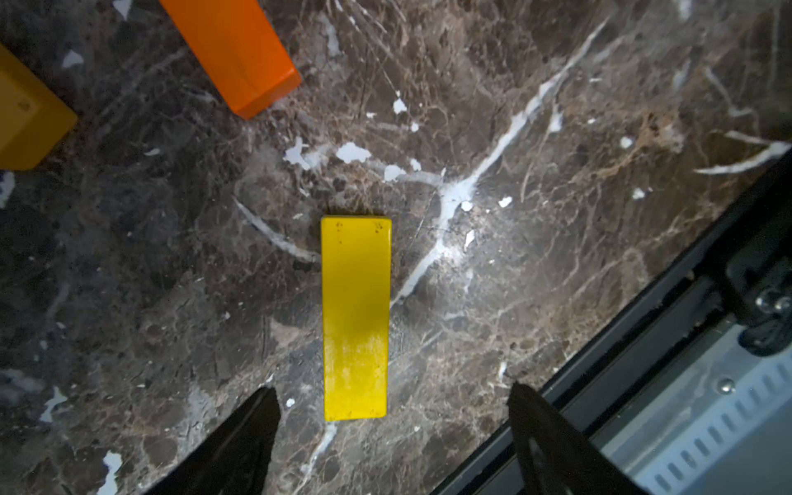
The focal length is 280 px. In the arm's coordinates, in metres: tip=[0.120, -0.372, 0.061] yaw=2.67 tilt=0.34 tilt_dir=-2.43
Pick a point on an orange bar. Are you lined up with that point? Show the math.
Orange bar: at (227, 29)
Going straight down, the gripper lands at: (380, 345)
Offset right in the picture ≈ -0.054 m
Offset up in the picture ≈ 0.119 m
Picture right, in the arm's axes = (cos(yaw), sin(yaw)) = (cos(2.67), sin(2.67)) = (-0.891, 0.454)
Picture up, in the arm's axes = (-sin(yaw), cos(yaw)) = (-0.454, -0.891)
Move = offset right × picture right + offset up × picture up = -0.054 × (-0.891, 0.454) + 0.119 × (-0.454, -0.891) = (-0.006, -0.131) m
Goal = tip + move = (0.120, -0.372) + (-0.006, -0.131) = (0.114, -0.503) m
Distance to move = √((-0.006)² + (-0.131)²) = 0.131 m
Lined up (within 0.02 m)? 0.131 ≥ 0.02, so no
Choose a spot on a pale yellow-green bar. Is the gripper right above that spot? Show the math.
Pale yellow-green bar: at (356, 238)
Going straight down, the gripper lands at: (380, 345)
Offset right in the picture ≈ -0.009 m
Offset up in the picture ≈ 0.047 m
Picture right, in the arm's axes = (cos(yaw), sin(yaw)) = (cos(2.67), sin(2.67)) = (-0.891, 0.454)
Picture up, in the arm's axes = (-sin(yaw), cos(yaw)) = (-0.454, -0.891)
Move = offset right × picture right + offset up × picture up = -0.009 × (-0.891, 0.454) + 0.047 × (-0.454, -0.891) = (-0.013, -0.046) m
Goal = tip + move = (0.120, -0.372) + (-0.013, -0.046) = (0.107, -0.418) m
Distance to move = √((-0.013)² + (-0.046)²) = 0.048 m
Lined up (within 0.02 m)? 0.048 ≥ 0.02, so no
